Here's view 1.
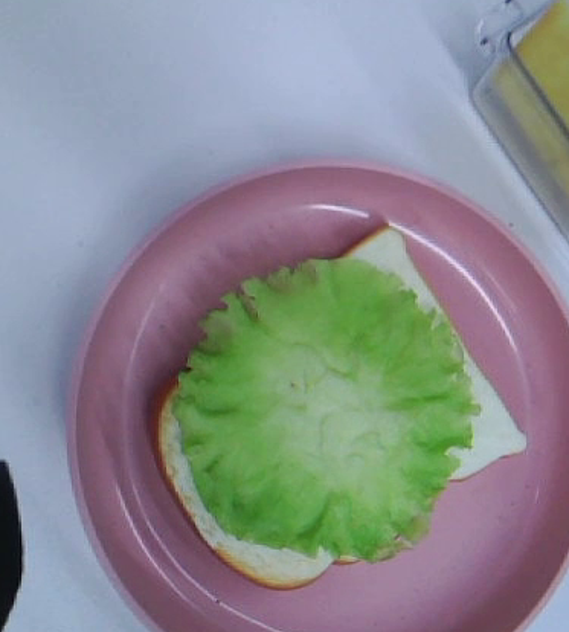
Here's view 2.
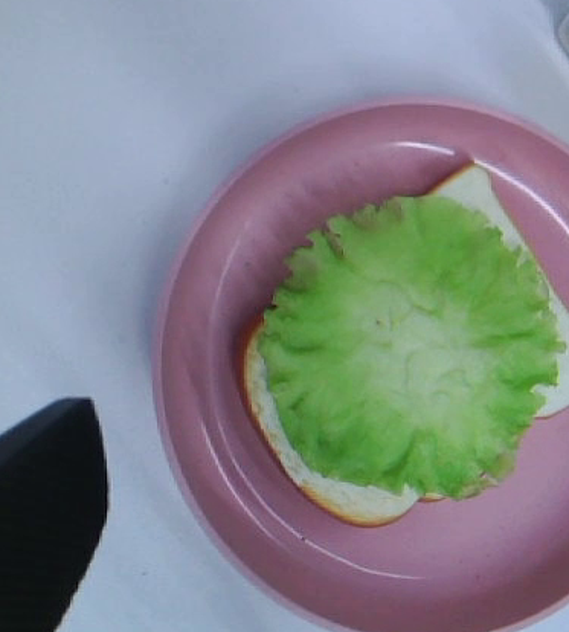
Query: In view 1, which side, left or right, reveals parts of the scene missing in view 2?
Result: Right
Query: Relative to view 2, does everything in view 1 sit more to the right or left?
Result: Left
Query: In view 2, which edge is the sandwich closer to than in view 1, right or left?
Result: Right
